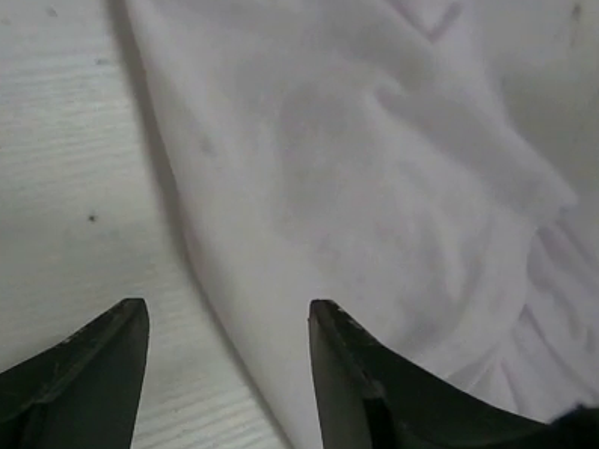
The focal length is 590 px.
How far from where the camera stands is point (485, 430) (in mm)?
67

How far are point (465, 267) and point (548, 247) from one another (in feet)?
0.18

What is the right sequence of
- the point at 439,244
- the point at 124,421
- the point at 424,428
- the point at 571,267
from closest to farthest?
the point at 424,428, the point at 124,421, the point at 439,244, the point at 571,267

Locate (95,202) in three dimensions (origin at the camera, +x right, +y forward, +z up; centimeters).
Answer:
(-6.1, 17.2, 0.7)

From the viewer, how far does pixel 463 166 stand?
256mm

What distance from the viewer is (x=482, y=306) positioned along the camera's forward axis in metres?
0.26

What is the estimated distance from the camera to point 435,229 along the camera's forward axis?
0.24 meters

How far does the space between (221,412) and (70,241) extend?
0.244 ft

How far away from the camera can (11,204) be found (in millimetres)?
160

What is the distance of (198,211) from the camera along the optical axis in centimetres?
18.8

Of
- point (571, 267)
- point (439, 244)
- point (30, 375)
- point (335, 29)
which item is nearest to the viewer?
point (30, 375)

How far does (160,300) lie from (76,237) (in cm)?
3.3

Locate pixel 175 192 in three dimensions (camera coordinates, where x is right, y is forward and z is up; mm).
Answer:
(-40, 185, 10)

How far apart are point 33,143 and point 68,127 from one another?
0.01m

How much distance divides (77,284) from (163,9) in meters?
0.09

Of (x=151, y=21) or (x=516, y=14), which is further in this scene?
(x=516, y=14)

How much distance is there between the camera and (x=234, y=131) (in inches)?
7.76

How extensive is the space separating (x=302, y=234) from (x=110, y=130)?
0.247ft

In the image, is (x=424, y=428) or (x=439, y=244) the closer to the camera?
(x=424, y=428)

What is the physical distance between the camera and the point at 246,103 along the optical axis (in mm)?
201

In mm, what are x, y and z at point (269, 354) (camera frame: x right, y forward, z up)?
(-11, 201, -45)

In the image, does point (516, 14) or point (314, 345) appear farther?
point (516, 14)

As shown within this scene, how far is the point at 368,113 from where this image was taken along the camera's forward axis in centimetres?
23.0
